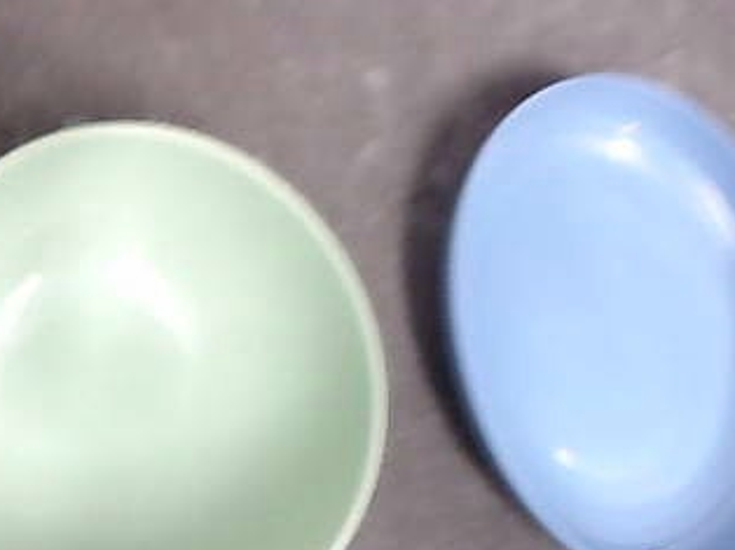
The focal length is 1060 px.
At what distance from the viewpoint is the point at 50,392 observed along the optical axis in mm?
297

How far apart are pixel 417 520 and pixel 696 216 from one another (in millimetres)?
195

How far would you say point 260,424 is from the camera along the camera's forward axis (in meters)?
0.316

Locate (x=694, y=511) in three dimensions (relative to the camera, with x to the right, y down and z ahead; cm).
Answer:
(12.9, 9.5, 43.8)

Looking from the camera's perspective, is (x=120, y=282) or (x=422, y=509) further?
(x=422, y=509)

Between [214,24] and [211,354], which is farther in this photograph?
[214,24]

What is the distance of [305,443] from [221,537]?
3.7 centimetres

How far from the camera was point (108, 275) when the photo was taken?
12.28 inches

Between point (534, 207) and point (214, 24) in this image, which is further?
point (534, 207)

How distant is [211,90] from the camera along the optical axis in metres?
0.361

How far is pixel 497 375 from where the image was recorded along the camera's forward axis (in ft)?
1.302

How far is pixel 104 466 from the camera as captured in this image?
0.981 feet

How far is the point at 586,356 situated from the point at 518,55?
12.6 cm

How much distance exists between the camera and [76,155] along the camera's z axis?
0.899 feet

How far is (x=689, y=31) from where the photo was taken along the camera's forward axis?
1.700 ft

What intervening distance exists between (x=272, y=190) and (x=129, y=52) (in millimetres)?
82

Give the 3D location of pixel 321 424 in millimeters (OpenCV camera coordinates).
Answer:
(-13, 44, 311)

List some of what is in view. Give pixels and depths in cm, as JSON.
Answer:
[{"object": "bowl", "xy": [139, 387], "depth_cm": 31.2}, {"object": "plate", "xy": [635, 324], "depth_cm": 45.0}]
